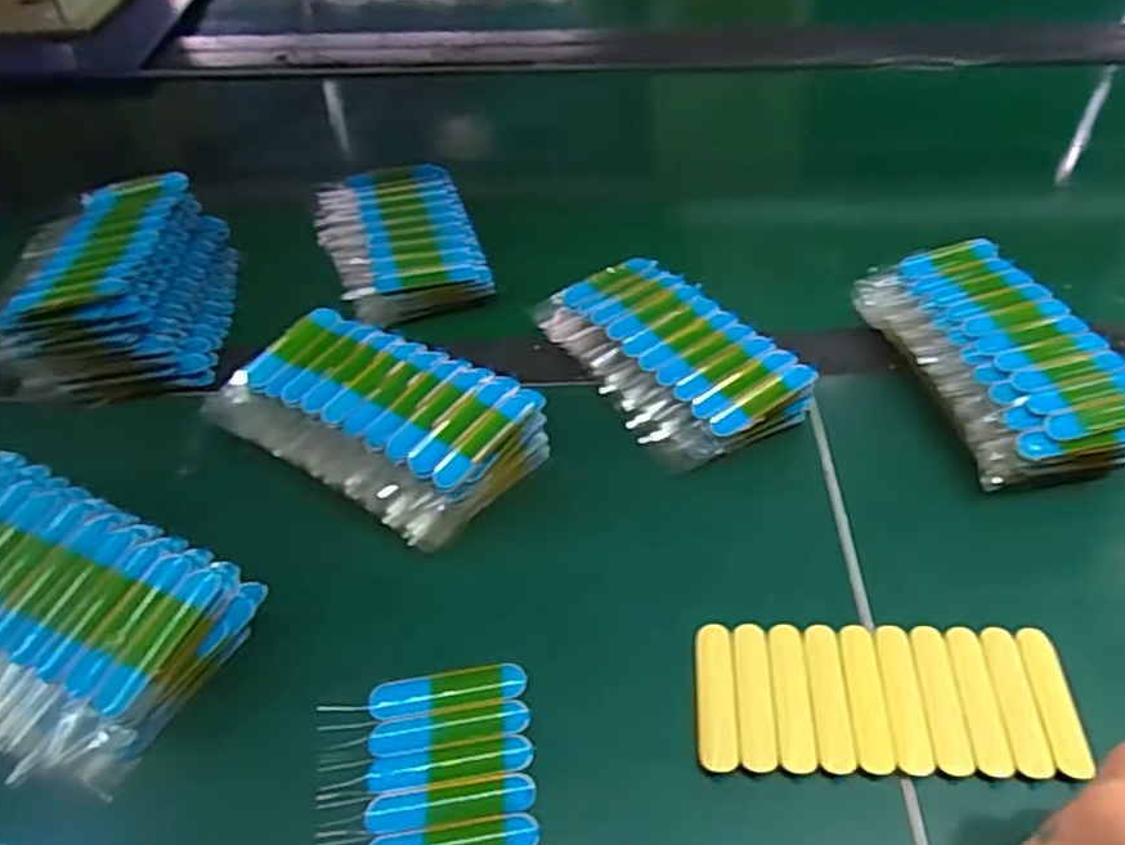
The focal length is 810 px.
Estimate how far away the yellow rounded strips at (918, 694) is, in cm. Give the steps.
Opposite edges: (694, 699), (1076, 704)
Actual size ≈ 15.7 cm
Size in the image = sqrt((1076 - 694)^2 + (704 - 699)^2) = 382 px
Depth = focal length * actual size / size in the image = 810 * 15.7 / 382 = 33.3 cm
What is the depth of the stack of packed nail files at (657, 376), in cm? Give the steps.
Opposite edges: (562, 289), (768, 435)
Actual size ≈ 14.1 cm
Size in the image = sqrt((768 - 562)^2 + (435 - 289)^2) = 252 px
Depth = focal length * actual size / size in the image = 810 * 14.1 / 252 = 45.3 cm
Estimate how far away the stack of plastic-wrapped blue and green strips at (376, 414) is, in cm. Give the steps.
Opposite edges: (270, 344), (508, 489)
Actual size ≈ 14.3 cm
Size in the image = sqrt((508 - 270)^2 + (489 - 344)^2) = 279 px
Depth = focal length * actual size / size in the image = 810 * 14.3 / 279 = 41.5 cm
